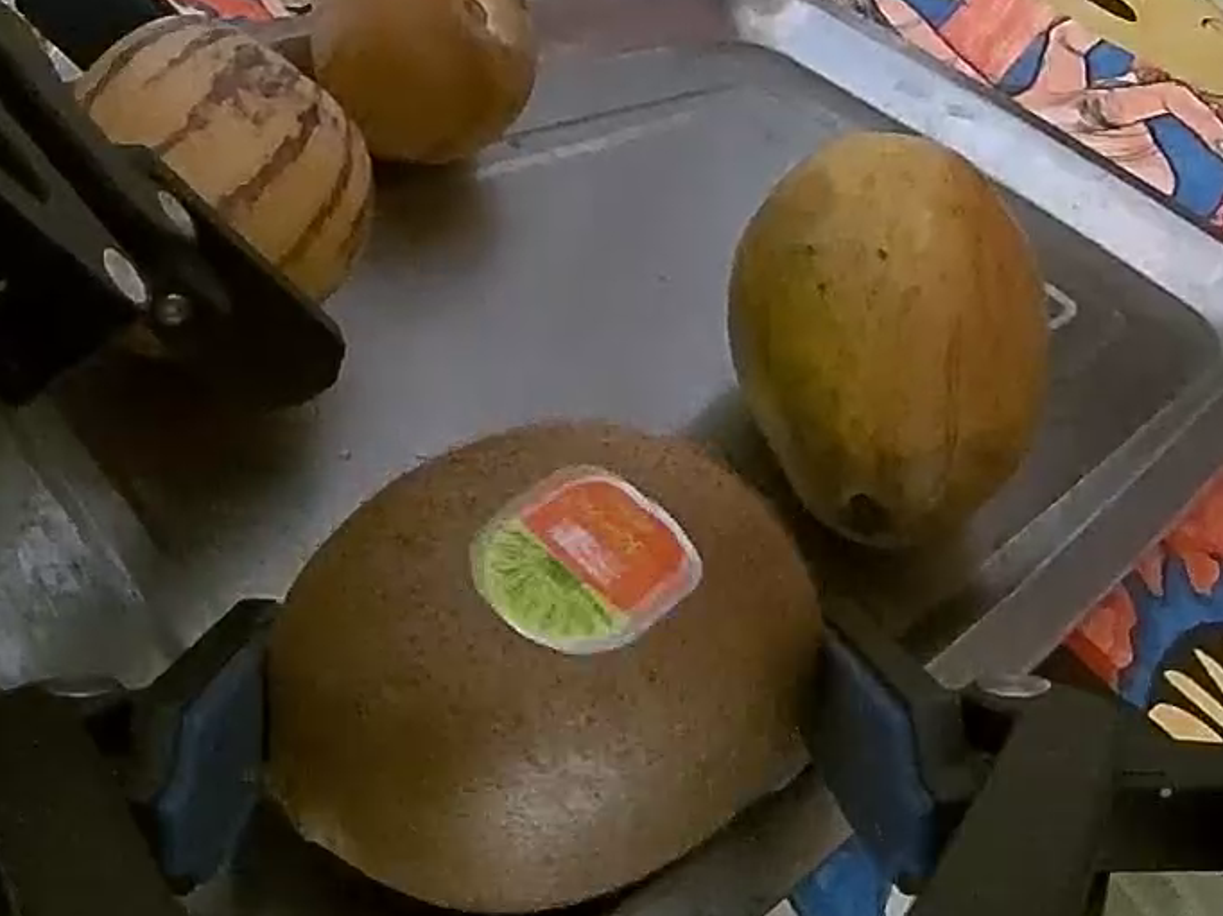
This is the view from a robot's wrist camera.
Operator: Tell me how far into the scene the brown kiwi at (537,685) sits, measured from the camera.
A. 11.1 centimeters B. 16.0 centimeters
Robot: A
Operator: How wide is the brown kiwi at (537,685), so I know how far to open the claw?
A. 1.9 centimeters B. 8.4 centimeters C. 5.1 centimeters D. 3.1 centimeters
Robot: C
